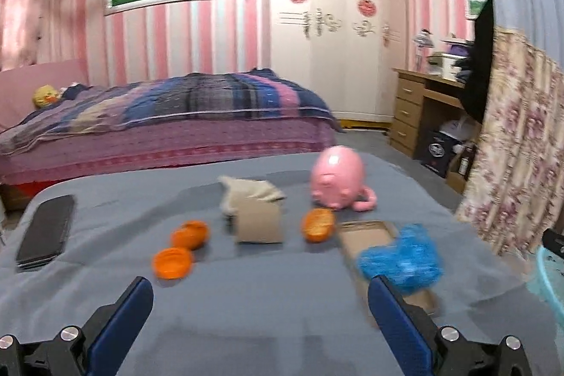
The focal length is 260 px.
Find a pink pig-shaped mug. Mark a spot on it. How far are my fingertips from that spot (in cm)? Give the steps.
Where the fingertips would meet: at (258, 274), depth ≈ 13.1 cm
Pink pig-shaped mug: at (338, 183), depth ≈ 33.6 cm
Forward = object depth − fingertip depth = 33.6 − 13.1 = 20.5 cm
Right of the fingertips ≈ 10.5 cm
Down from the fingertips ≈ -6.3 cm
Total distance = √(forward² + right² + down²) = √(20.5² + 10.5² + (-6.3)²) = 23.9 cm
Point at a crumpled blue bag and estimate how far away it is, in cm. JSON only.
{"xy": [402, 260], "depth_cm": 21.0}
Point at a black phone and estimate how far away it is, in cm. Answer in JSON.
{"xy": [45, 233], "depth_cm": 28.3}
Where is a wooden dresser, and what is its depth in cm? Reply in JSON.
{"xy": [421, 113], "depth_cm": 174.5}
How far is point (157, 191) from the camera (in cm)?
39.6
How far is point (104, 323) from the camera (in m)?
0.071
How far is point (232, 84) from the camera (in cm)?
133.7
